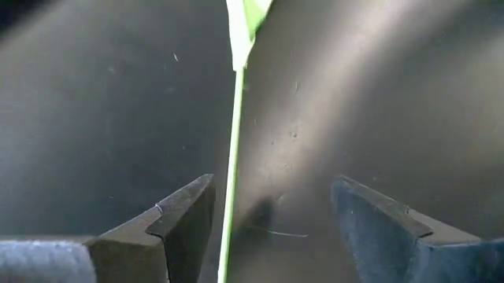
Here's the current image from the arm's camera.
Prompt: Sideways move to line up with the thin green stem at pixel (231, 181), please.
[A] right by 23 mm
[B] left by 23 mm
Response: [B] left by 23 mm

